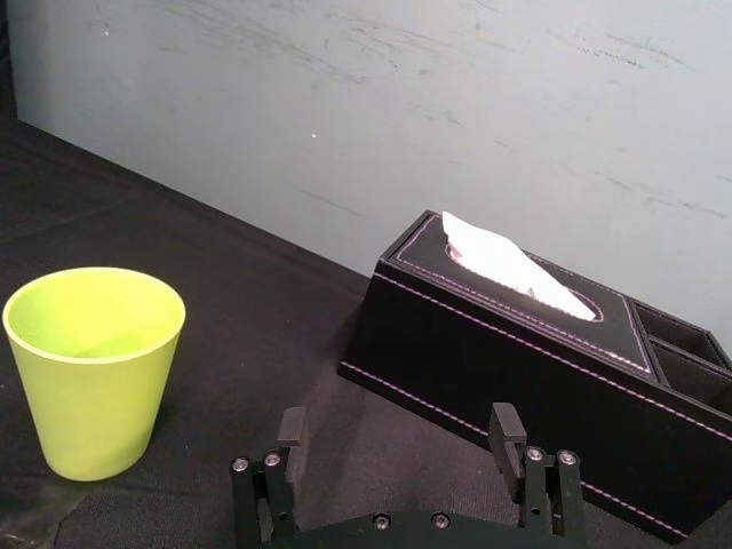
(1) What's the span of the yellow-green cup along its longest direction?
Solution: 9.4 centimetres end to end.
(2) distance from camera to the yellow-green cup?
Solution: The depth is 15.7 centimetres.
